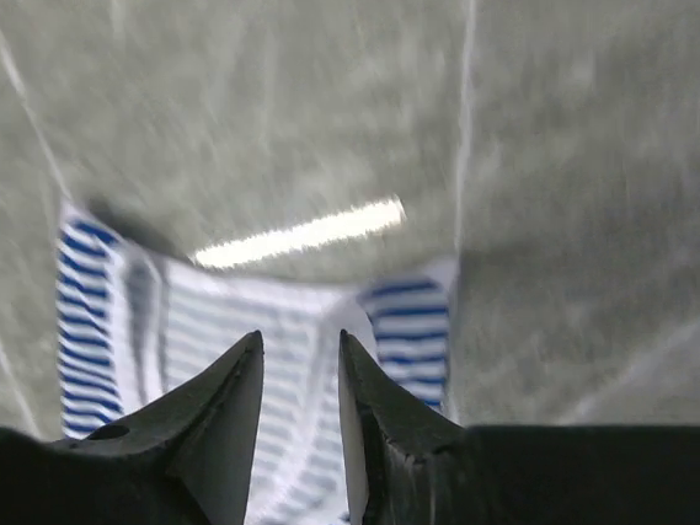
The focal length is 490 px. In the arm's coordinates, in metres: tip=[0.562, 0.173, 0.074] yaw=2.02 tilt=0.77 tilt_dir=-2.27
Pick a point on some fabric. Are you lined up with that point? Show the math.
Fabric: pixel (147, 319)
Where the gripper would land if lowered straight down: (352, 308)
Gap right in the image ≈ -0.103 m
Gap up in the image ≈ -0.014 m
Image right, in the arm's axes = (cos(yaw), sin(yaw)) = (cos(2.02), sin(2.02)) = (-0.434, 0.901)
Image up, in the arm's axes = (-sin(yaw), cos(yaw)) = (-0.901, -0.434)
Move = gap right · image right + gap up · image up = -0.103 · (-0.434, 0.901) + (-0.014) · (-0.901, -0.434) = (0.057, -0.087) m
Goal = tip + move = (0.562, 0.173) + (0.057, -0.087) = (0.619, 0.086) m
Length of the move = √(0.057² + (-0.087)²) = 0.104 m
Lined up (within 0.02 m)? 0.104 ≥ 0.02, so no
